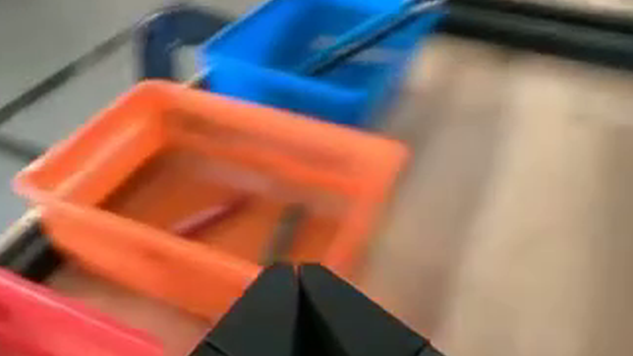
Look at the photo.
[request] Which is closer: the surface at column 506, row 337, the surface at column 606, row 101? Answer in a sentence.
[reply] It's the surface at column 506, row 337.
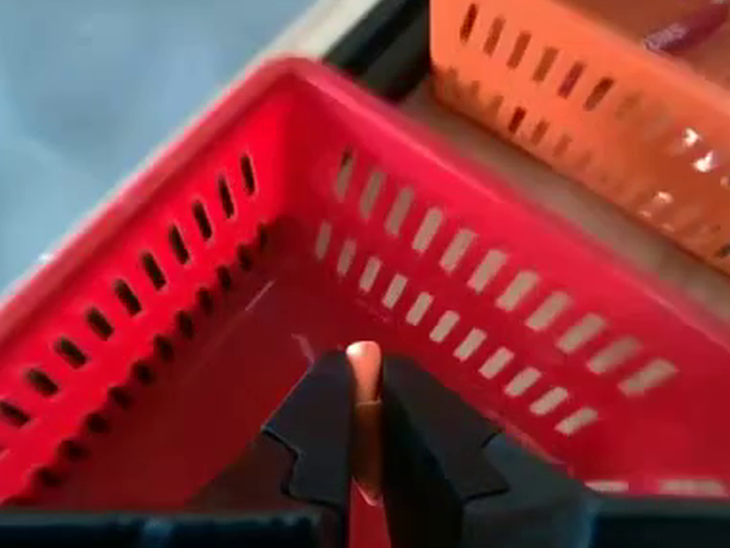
[request] Which is closer: the surface at column 725, row 198, the surface at column 98, row 504? Answer in a sentence.
[reply] It's the surface at column 98, row 504.
